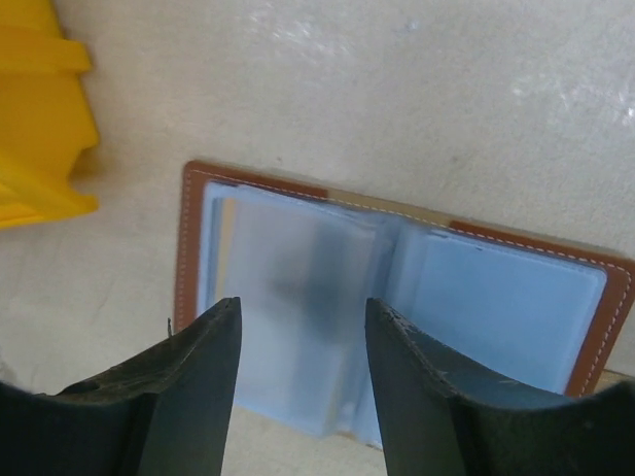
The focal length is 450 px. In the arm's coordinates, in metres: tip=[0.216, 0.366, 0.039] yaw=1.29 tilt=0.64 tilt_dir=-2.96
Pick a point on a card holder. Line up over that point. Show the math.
Card holder: pixel (304, 248)
Going straight down, the gripper lands at: (317, 296)
Error right in the picture ~ -0.005 m
Error up in the picture ~ 0.018 m
Picture right, in the arm's axes = (cos(yaw), sin(yaw)) = (cos(1.29), sin(1.29)) = (0.277, 0.961)
Picture up, in the arm's axes = (-sin(yaw), cos(yaw)) = (-0.961, 0.277)
Move = error right * picture right + error up * picture up = -0.005 * (0.277, 0.961) + 0.018 * (-0.961, 0.277) = (-0.019, 0.000) m
New position = tip + move = (0.216, 0.366) + (-0.019, 0.000) = (0.197, 0.366) m
Length of the move = sqrt((-0.019)**2 + 0.000**2) = 0.019 m
Lined up before moving (within 0.02 m)? 0.019 < 0.02, so yes
